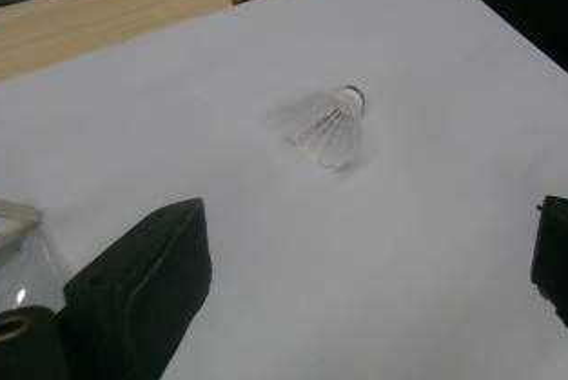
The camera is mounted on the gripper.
- required jaw opening for the white shuttlecock: 2 inches.
- viewer distance to the white shuttlecock: 13 inches.
